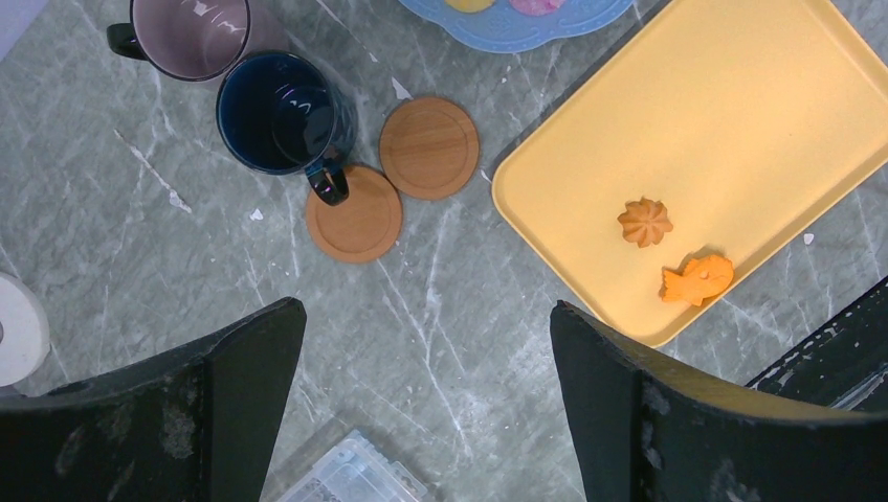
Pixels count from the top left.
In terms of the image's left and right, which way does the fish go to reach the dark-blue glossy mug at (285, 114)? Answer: left
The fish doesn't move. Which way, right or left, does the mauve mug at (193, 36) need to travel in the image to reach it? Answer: right
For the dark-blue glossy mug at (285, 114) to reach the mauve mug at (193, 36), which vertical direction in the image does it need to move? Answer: up
